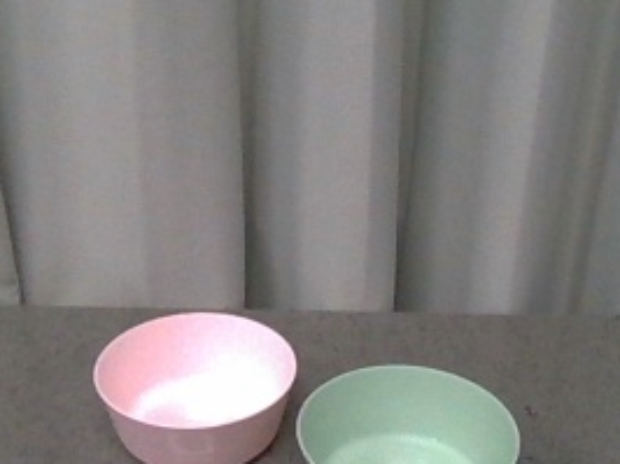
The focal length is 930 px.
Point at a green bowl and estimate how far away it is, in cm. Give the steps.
Pixel: (411, 446)
Edge pixels: (301, 454), (520, 454)
Size in the image = 520 - 301 = 219 px
True size ≈ 11.8 cm
Distance = focal length × true size / size in the image = 930 × 11.8 / 219 = 50.1 cm
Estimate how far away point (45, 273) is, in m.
0.718
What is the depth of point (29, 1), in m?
0.604
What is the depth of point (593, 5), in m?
0.619
